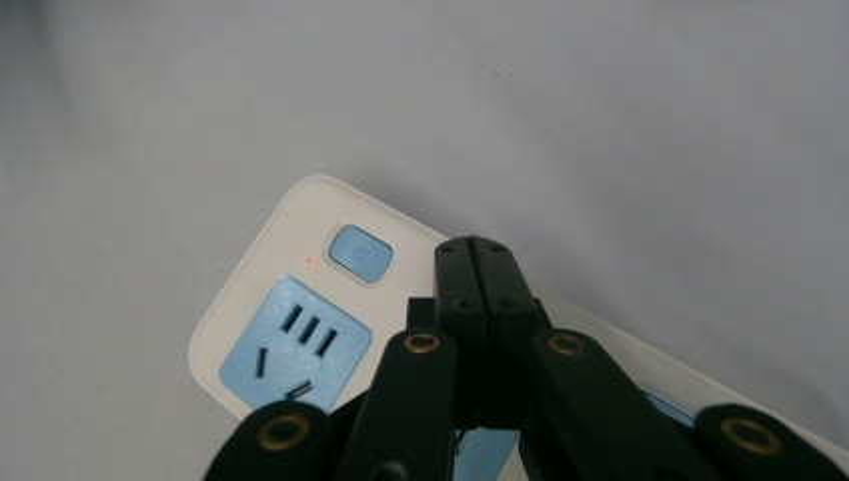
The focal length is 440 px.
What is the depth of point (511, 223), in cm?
14.3
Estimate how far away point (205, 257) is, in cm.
16.7
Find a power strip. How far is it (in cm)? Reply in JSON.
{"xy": [305, 315], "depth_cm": 11.9}
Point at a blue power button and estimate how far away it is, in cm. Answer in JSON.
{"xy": [361, 253], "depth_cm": 12.1}
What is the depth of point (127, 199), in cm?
18.5
